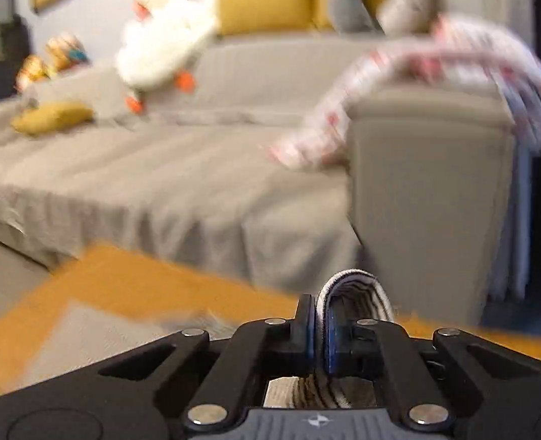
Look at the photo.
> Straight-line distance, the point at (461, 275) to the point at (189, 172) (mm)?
631 mm
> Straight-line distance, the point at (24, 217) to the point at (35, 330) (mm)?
1047 mm
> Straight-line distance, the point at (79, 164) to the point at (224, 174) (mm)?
568 mm
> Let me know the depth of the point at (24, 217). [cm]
115.3 cm
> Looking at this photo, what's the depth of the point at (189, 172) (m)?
0.872 m
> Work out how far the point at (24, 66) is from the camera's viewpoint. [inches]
80.8 in
